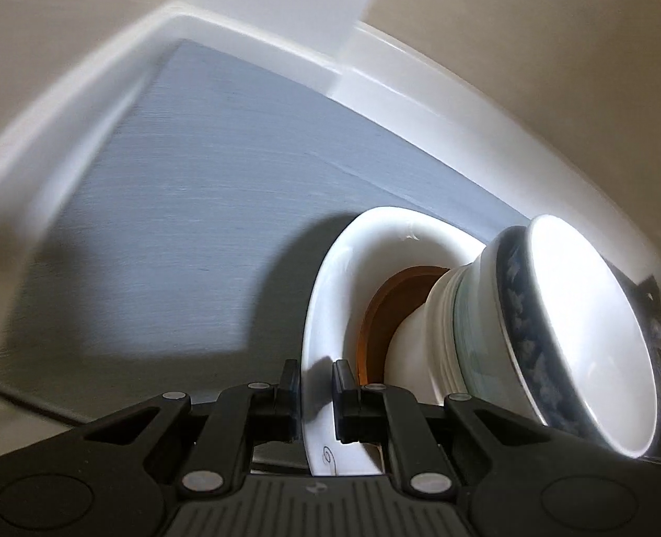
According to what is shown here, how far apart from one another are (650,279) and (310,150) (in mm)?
611

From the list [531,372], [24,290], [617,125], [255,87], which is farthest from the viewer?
[617,125]

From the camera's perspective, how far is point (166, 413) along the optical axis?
8.0cm

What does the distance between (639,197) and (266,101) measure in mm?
555

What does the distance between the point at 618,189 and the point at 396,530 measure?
60.1 centimetres

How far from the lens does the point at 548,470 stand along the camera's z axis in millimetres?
57

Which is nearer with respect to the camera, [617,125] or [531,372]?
[531,372]

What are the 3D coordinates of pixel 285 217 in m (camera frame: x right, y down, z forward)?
(-0.026, -0.029, 0.219)

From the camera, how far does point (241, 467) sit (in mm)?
65

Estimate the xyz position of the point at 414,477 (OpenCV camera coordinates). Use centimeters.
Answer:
(1.5, 3.7, 6.1)

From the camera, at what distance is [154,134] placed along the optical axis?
0.647 ft

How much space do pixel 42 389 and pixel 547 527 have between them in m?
0.169

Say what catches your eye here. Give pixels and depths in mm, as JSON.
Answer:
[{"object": "white flowered plate", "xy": [331, 280], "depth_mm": 164}, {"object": "grey mat", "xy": [174, 238], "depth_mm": 182}, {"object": "brown saucer", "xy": [383, 307], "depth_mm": 183}]

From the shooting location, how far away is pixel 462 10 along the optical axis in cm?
33.5

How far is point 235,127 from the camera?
23.0 cm

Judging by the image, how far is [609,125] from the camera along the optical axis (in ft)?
1.281

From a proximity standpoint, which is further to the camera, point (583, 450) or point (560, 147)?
point (560, 147)

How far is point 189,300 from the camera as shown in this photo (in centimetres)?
17.2
